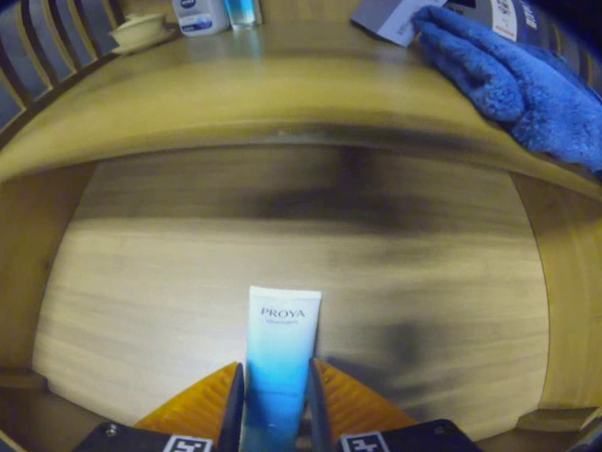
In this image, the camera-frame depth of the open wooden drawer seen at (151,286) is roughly 7.3in.
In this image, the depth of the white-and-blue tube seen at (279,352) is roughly 5.4in.
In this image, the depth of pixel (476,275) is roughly 7.3in.
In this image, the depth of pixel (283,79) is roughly 5.2in.
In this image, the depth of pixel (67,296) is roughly 7.0in.
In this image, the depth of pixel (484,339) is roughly 6.3in.
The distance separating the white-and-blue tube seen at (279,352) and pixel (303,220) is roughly 4.5in.
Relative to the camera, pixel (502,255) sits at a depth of 7.7in.
